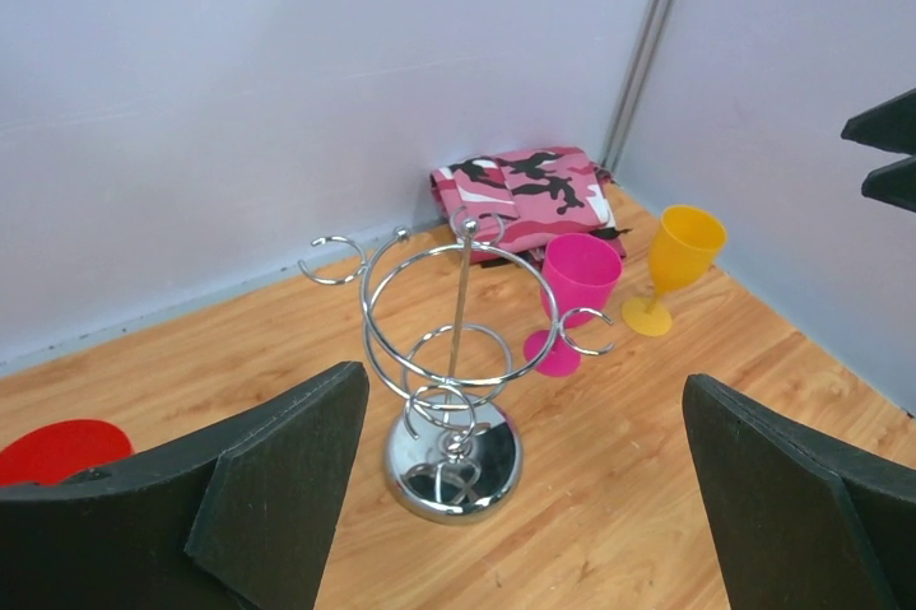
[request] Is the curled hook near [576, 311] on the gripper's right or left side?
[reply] right
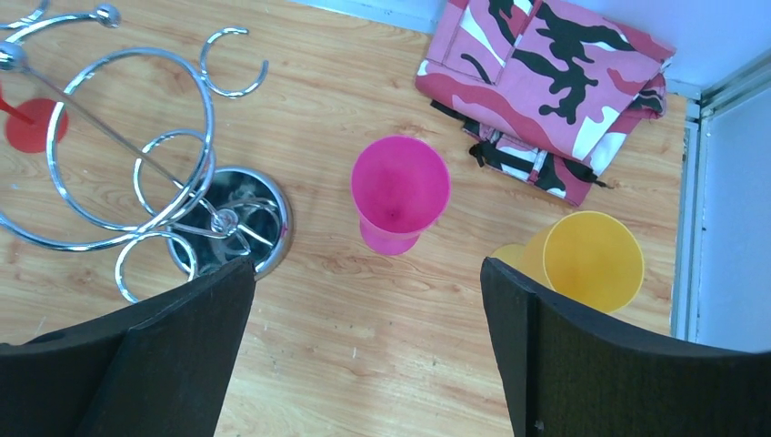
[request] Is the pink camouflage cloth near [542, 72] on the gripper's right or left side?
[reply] right
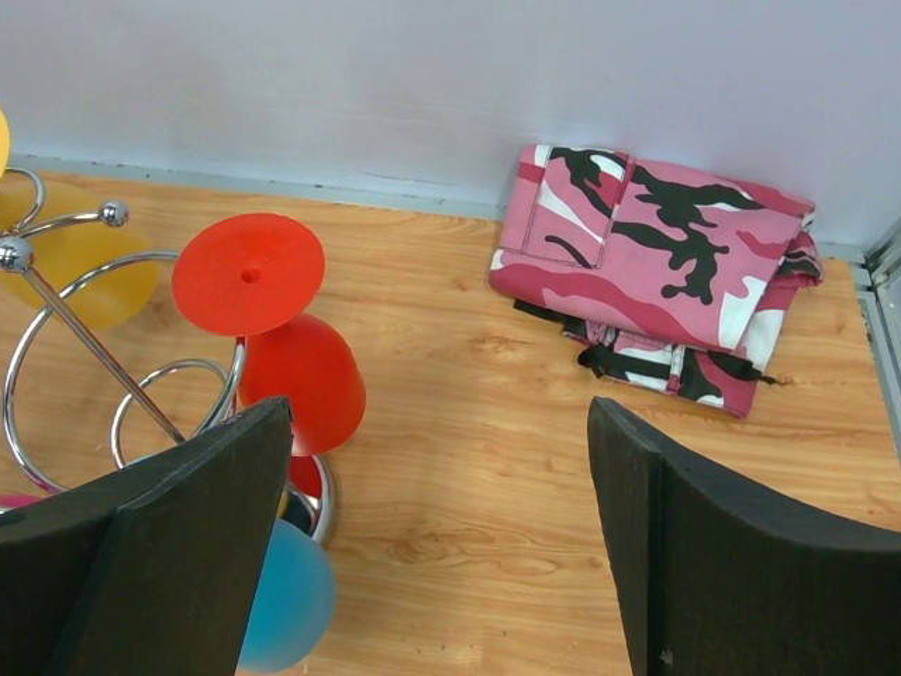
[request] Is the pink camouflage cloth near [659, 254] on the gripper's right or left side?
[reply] right
